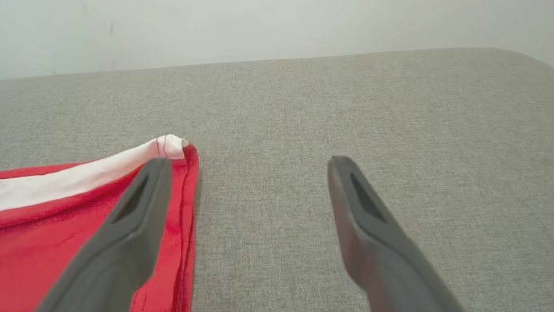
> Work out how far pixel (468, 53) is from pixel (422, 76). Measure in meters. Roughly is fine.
Around 0.10 m.
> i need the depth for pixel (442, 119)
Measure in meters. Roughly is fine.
0.33 m.
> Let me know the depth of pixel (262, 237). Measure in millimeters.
236 mm.
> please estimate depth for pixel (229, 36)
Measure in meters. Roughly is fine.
Maybe 0.60 m.
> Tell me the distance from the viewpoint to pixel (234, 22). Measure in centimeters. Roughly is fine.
Pixel (234, 22) sits about 58 cm away.
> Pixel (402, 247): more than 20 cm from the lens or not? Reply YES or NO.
NO.
